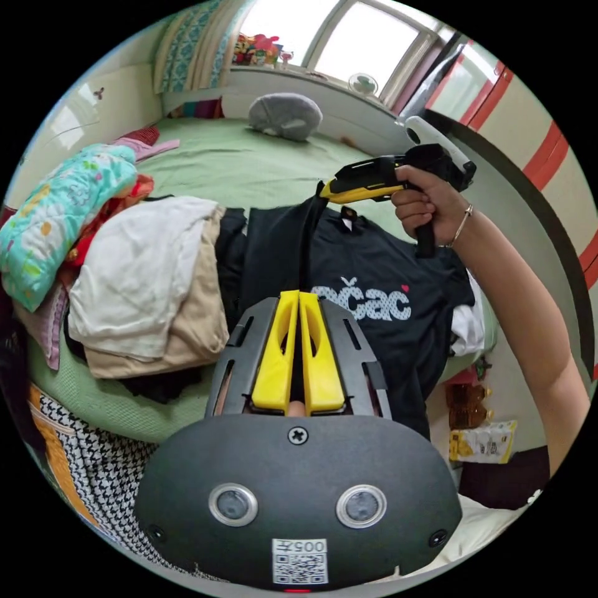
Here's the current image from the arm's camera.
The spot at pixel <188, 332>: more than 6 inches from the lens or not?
Yes.
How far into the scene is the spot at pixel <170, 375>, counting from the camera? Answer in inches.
8.5 inches.
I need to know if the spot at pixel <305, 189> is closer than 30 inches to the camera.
Yes.
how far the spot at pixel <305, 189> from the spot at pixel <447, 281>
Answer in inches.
23.0 inches.
